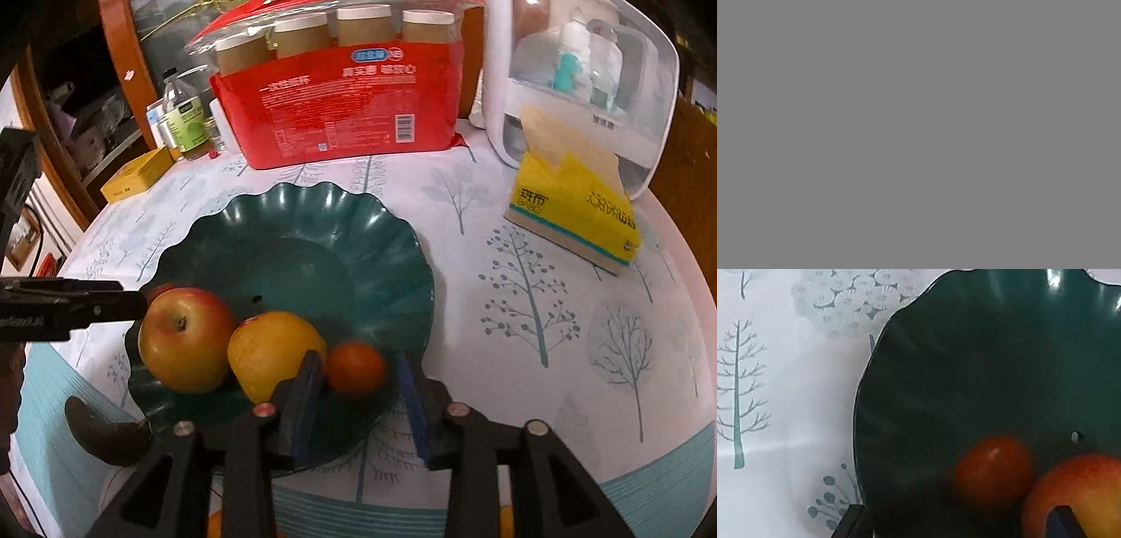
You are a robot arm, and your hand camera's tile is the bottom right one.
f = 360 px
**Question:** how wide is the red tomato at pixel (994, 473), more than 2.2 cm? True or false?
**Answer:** true

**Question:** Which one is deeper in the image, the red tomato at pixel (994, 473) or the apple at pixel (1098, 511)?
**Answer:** Looks like the red tomato.

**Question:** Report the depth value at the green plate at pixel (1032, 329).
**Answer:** That's 21.9 cm.

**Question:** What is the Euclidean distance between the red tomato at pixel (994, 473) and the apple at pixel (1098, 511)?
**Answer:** The distance is about 4.8 cm.

